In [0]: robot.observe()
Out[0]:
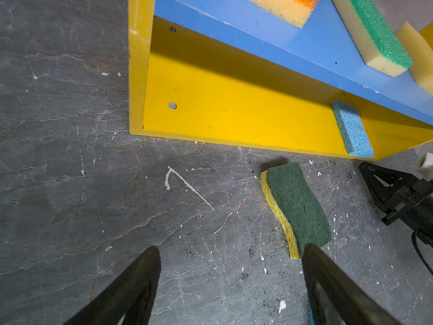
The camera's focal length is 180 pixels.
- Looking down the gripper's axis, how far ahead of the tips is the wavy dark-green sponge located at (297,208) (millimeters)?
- Approx. 122 mm.
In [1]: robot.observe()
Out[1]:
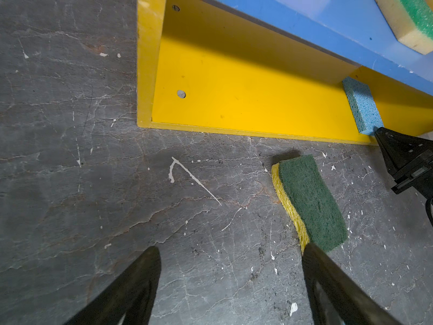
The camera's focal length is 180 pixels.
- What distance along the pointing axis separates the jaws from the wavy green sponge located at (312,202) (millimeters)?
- Approx. 113 mm.
